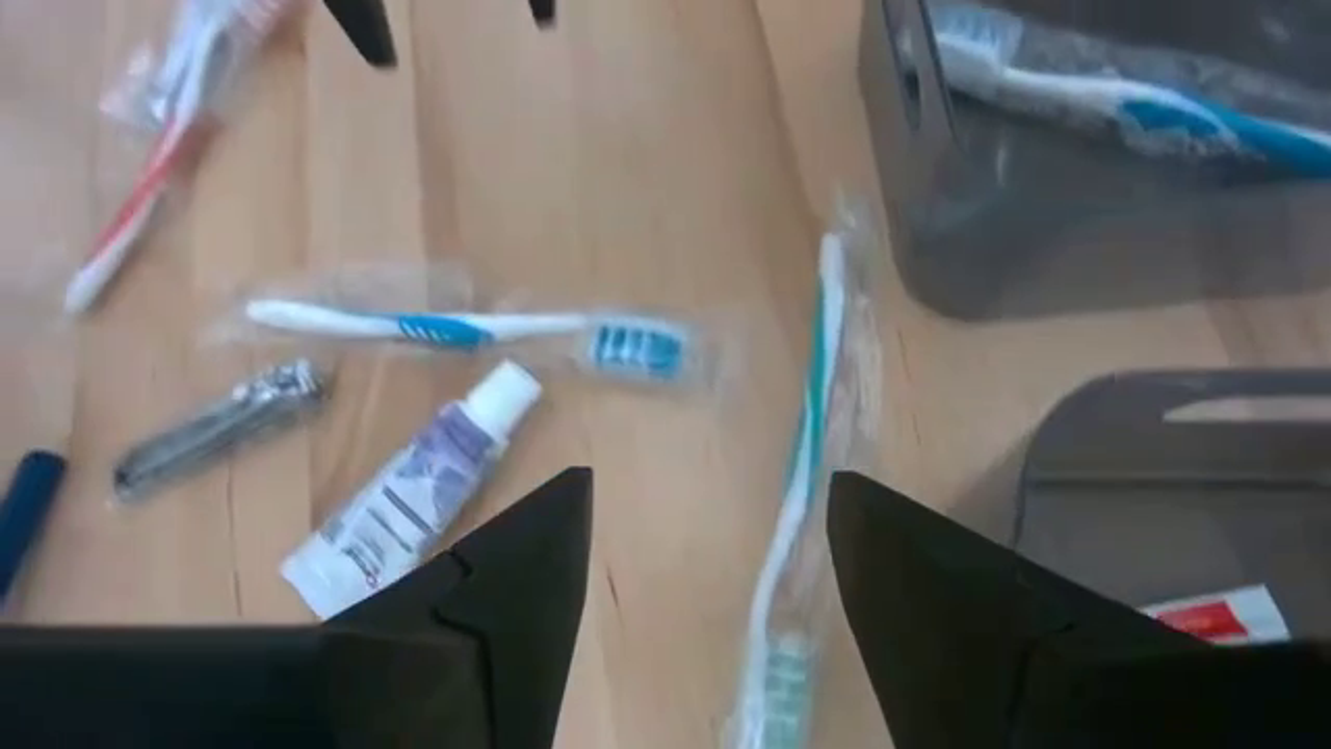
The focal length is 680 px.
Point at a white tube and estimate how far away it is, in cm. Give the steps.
Pixel: (406, 500)
Endpoints: (307, 604), (540, 381)
Apparent span = sqrt((540 - 307)^2 + (604 - 381)^2) = 323 px
Physical span ≈ 10.2 cm
Depth = focal length * physical span / apparent span = 680 * 10.2 / 323 = 21.5 cm
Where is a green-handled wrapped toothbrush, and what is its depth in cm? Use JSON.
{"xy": [799, 500], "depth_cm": 19.9}
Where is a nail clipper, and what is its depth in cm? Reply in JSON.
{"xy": [219, 427], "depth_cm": 22.7}
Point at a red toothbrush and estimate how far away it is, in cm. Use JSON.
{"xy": [157, 157], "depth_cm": 26.7}
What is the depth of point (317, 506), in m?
0.223
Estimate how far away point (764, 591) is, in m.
0.195
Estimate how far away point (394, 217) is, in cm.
25.0
